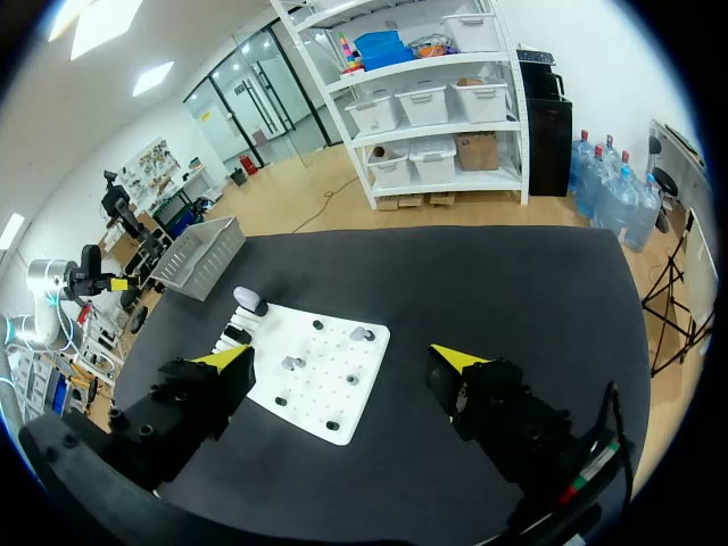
### Depth to pixel <249, 402>, please.
Measured from the camera, pixel <249, 402> is 29.0 cm away.

### Depth to pixel <148, 321>, please.
Measured from the camera, pixel <148, 321> is 57.2 cm away.

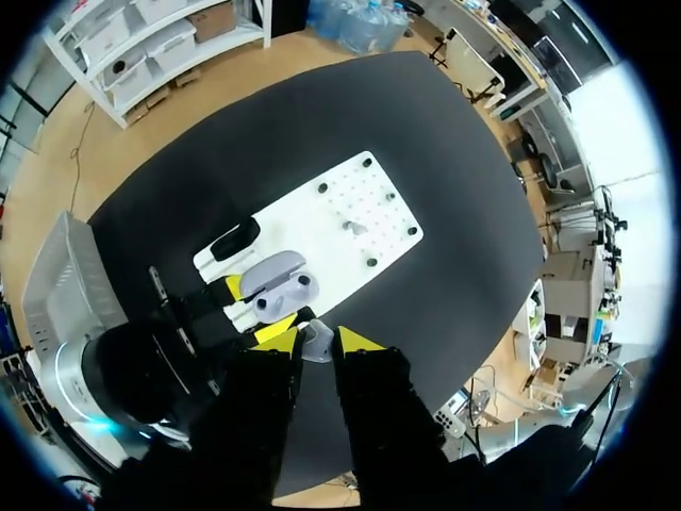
### Depth to pixel <272, 235>, please.
Measured from the camera, pixel <272, 235> is 28.1 cm away.

### Depth to pixel <469, 226>, please.
Measured from the camera, pixel <469, 226> is 35.3 cm away.

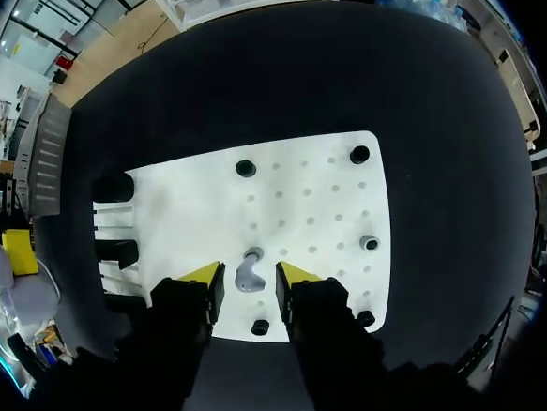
### Depth to pixel <313, 51>, please.
Measured from the camera, pixel <313, 51> is 14.2 cm away.

### Depth to pixel <135, 159>, please.
Measured from the camera, pixel <135, 159> is 16.6 cm away.

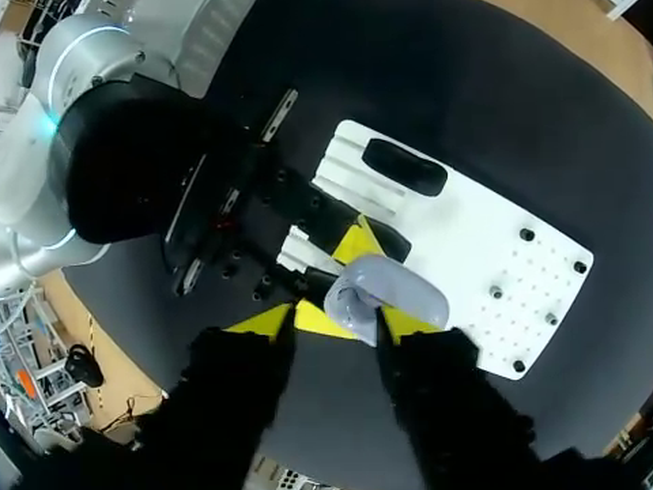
### Depth to pixel <191, 22>, please.
Measured from the camera, pixel <191, 22> is 18.2 cm away.

### Depth to pixel <504, 294>, please.
Measured from the camera, pixel <504, 294> is 23.2 cm away.

